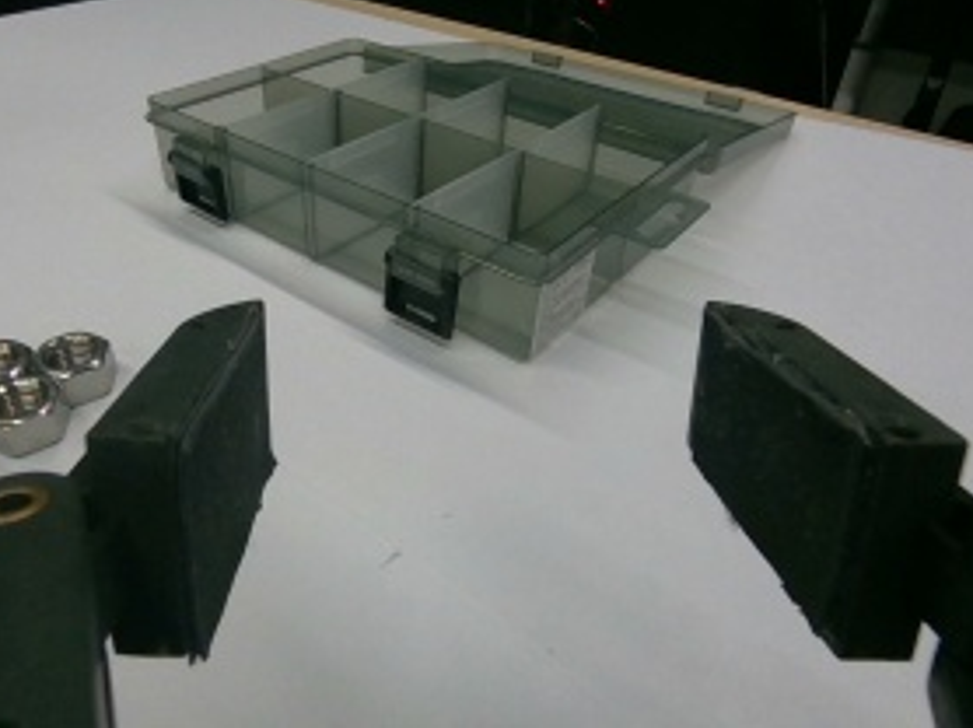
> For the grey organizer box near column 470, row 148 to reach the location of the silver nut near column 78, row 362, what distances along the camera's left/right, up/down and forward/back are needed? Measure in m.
Left: 0.120 m, down: 0.078 m, back: 0.078 m
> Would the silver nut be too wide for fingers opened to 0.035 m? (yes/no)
No
